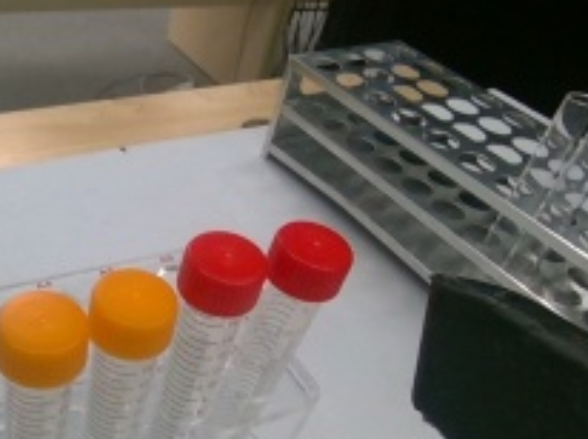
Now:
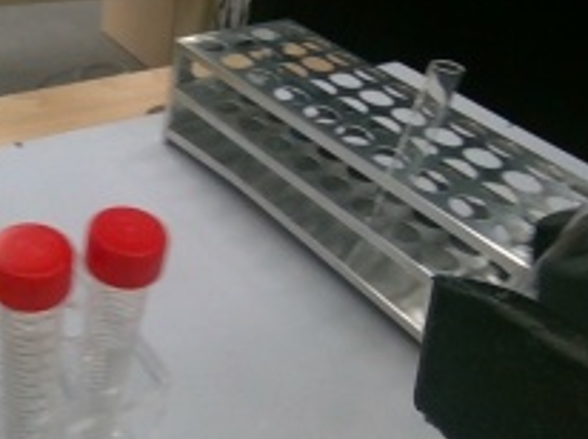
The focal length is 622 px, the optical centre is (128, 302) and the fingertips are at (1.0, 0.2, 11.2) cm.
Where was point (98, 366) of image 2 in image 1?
[252, 374]
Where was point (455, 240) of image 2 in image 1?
[578, 274]
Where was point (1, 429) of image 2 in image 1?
[150, 430]
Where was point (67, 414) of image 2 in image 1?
[215, 419]
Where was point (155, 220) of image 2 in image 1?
[338, 237]
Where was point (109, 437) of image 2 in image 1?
out of view
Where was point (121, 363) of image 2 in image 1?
[274, 373]
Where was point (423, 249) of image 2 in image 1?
[543, 281]
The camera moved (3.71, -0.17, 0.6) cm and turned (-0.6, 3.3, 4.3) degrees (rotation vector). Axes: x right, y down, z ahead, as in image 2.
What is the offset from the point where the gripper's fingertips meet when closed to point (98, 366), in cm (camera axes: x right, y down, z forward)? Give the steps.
In image 1: (252, 374)
Lens distortion: small
Corrected for the turn = (252, 374) rotated by (0.6, -3.3, -4.3) degrees = (220, 359)
Disparity in x = 220 - 98 = 122 px
Pixels from centre = 220 - 128 = 92 px
Depth = (focal length · move right - pixels from centre · move ahead) / disparity = (622 · 3.71 - 92 · 0.6) / 122 = (2307.62 - 55.2) / 122 = 2252.42 / 122 = 18.5 cm
Right of the camera = (x - centre x) · depth / focal length = (98 - 128) · 18.5 / 622 = -0.9 cm
Down from the camera = (y - centre y) · depth / focal length = (366 - 302) · 18.5 / 622 = 1.9 cm
From the fingertips = (right, down, depth) - fingertips = (-0.9, 1.9, 18.5) - (1.0, 0.2, 11.2) = (-1.9, 1.7, 7.3) cm
If I closed now, would that point be between the fingertips? no
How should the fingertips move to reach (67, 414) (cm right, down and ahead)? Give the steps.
In image 1: (215, 419)
Lens distortion: small
Corrected for the turn = (215, 419) rotated by (0.6, -3.3, -4.3) degrees = (187, 406)
Disparity in x = 187 - 67 = 120 px
Pixels from centre = 187 - 128 = 59 px
Depth = (focal length · move right - pixels from centre · move ahead) / disparity = (622 · 3.71 - 59 · 0.6) / 120 = (2307.62 - 35.4) / 120 = 2272.22 / 120 = 18.9 cm
Right of the camera = (x - centre x) · depth / focal length = (67 - 128) · 18.9 / 622 = -1.9 cm
Down from the camera = (y - centre y) · depth / focal length = (414 - 302) · 18.9 / 622 = 3.4 cm
From the fingertips = (right, down, depth) - fingertips = (-1.9, 3.4, 18.9) - (1.0, 0.2, 11.2) = (-2.9, 3.2, 7.7) cm
If I closed now, would that point be between the fingertips? no
